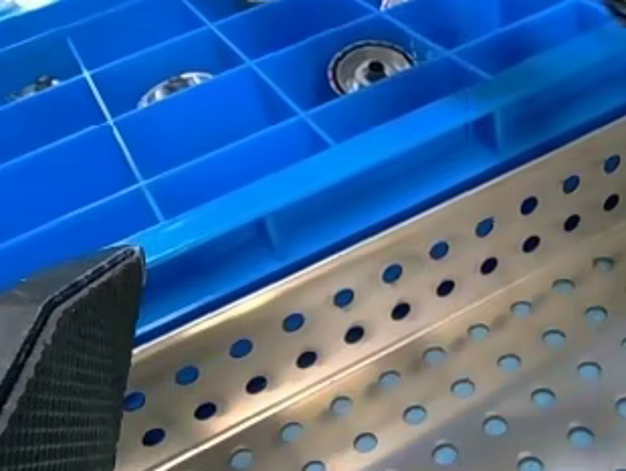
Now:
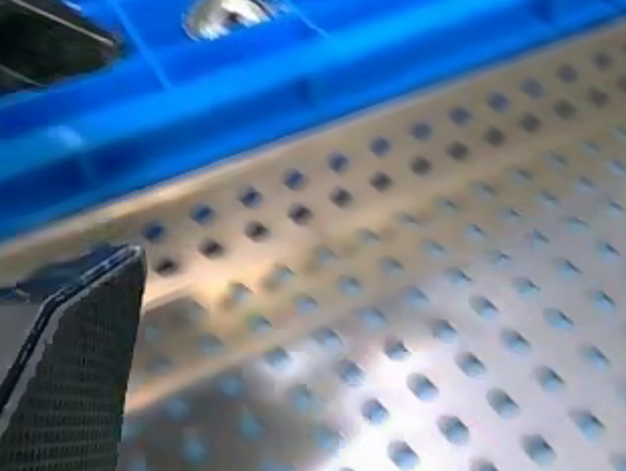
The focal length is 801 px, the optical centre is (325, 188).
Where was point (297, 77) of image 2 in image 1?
[461, 129]
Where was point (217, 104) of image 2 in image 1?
[379, 165]
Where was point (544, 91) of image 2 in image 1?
out of view
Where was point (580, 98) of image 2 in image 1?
out of view
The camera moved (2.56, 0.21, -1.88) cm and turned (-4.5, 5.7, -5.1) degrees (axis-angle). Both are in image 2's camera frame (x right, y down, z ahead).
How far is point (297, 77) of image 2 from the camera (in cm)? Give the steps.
In image 1: (461, 129)
Lens distortion: small
Corrected for the turn = (461, 129) rotated by (4.5, -5.7, 5.1) degrees = (388, 75)
Shift in x = 388 - 297 = 91 px
Pixels from centre = 388 - 325 = 63 px
Depth = (focal length * move right - pixels from centre * move ahead) / shift = (801 * 2.56 - 63 * (-1.88)) / 91 = (2050.56 - (-118.44)) / 91 = 2169 / 91 = 23.8 cm
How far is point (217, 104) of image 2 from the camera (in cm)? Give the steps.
In image 1: (379, 165)
Lens distortion: small
Corrected for the turn = (379, 165) rotated by (4.5, -5.7, 5.1) degrees = (304, 103)
Shift in x = 304 - 217 = 87 px
Pixels from centre = 304 - 325 = -21 px
Depth = (focal length * move right - pixels from centre * move ahead) / shift = (801 * 2.56 - (-21) * (-1.88)) / 87 = (2050.56 - 39.48) / 87 = 2011.08 / 87 = 23.1 cm
